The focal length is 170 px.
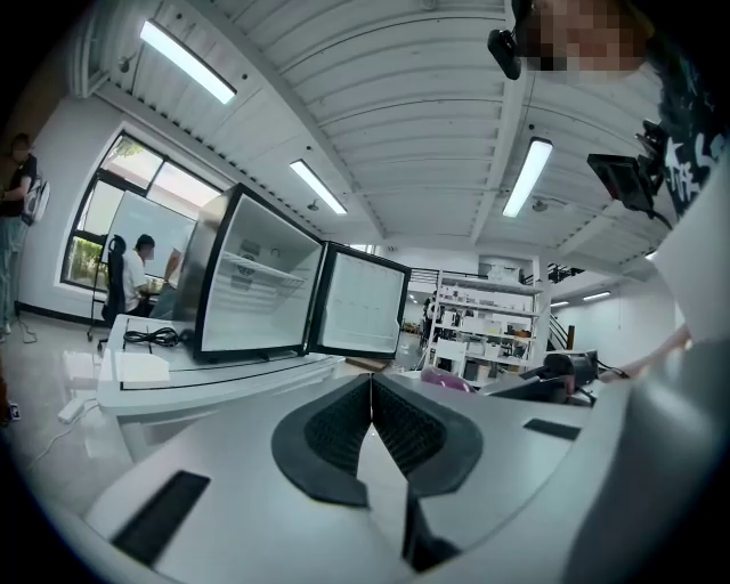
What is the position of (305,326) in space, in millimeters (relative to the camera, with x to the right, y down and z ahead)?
(-252, 145, 665)

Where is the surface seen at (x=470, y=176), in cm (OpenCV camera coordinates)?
(133.5, -149.2, 179.5)

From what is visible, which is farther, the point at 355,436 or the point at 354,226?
the point at 354,226

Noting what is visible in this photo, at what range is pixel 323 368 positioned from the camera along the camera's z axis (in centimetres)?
60.6

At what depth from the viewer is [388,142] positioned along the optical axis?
1.62 m

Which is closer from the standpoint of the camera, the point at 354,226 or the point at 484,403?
the point at 484,403

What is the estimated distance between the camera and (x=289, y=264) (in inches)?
29.15

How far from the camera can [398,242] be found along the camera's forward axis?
3.77m

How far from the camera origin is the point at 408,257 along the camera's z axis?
12.882 ft

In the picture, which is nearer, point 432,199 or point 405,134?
point 405,134

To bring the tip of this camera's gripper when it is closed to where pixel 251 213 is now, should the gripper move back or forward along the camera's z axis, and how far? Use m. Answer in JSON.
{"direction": "forward", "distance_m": 0.338}

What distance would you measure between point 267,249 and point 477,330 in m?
3.07

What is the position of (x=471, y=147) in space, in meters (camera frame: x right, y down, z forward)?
(1.140, -1.573, 1.388)

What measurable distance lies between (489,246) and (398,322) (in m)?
3.42

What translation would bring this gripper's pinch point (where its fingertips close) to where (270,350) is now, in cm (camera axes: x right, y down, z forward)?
(-33.2, 14.8, 40.8)

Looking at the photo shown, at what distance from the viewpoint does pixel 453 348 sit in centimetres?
197.6

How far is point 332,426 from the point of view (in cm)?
6.9

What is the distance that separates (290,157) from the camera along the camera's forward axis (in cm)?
202.7

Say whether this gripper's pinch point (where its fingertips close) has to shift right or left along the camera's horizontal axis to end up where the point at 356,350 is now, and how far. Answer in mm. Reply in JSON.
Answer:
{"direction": "left", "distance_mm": 54}

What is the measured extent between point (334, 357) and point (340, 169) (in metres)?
2.36

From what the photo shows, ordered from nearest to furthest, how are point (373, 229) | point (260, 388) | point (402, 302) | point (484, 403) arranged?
point (484, 403) < point (260, 388) < point (402, 302) < point (373, 229)

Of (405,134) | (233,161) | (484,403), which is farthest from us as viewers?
(233,161)

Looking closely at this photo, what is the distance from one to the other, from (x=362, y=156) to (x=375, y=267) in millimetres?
2009

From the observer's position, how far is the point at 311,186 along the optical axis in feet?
7.05

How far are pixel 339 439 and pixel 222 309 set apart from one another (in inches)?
27.29

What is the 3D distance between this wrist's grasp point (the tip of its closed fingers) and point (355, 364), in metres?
3.18

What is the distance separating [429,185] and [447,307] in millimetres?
1991
